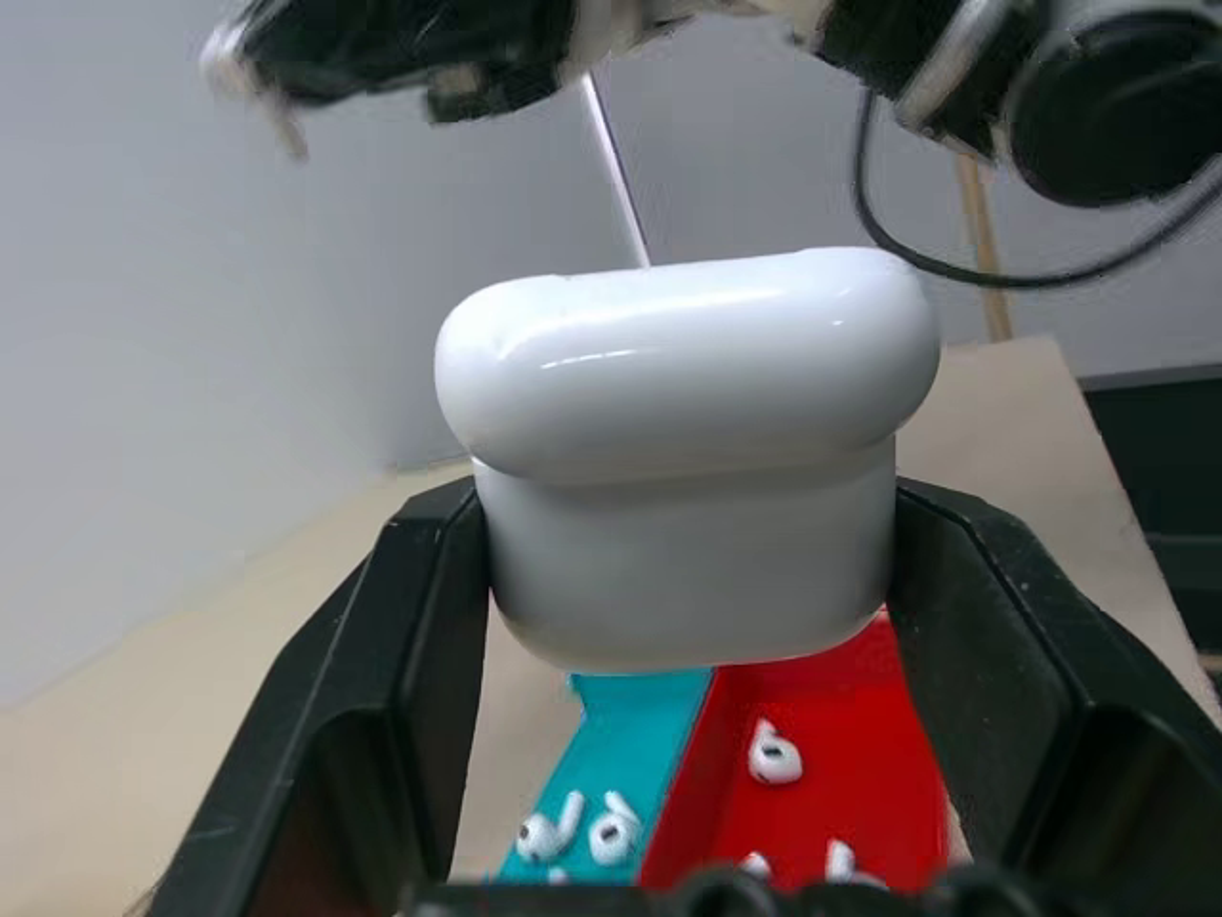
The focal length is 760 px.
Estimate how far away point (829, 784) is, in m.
0.24
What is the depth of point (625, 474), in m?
0.08
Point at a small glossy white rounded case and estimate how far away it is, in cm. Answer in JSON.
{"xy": [676, 430], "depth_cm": 7.4}
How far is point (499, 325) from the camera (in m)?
0.07
